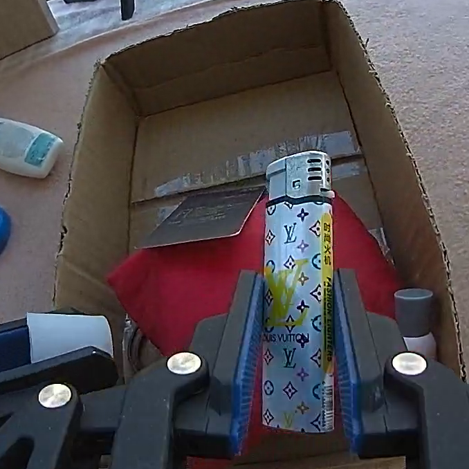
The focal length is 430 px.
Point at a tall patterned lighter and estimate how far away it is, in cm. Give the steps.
Position in the image: (298, 300)
Endpoints: (265, 292), (332, 292)
Size in the image = 332 - 265 = 67 px
True size ≈ 1.9 cm
Depth = focal length · true size / size in the image = 430 · 1.9 / 67 = 12.2 cm
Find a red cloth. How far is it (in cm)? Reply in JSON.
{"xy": [181, 287], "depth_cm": 17.0}
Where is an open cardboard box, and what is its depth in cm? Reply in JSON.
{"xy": [86, 176], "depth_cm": 22.7}
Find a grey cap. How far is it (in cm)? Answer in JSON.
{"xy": [415, 308], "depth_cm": 16.0}
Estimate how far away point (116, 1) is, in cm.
45.5
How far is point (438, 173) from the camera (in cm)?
24.6
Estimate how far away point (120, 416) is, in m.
0.062
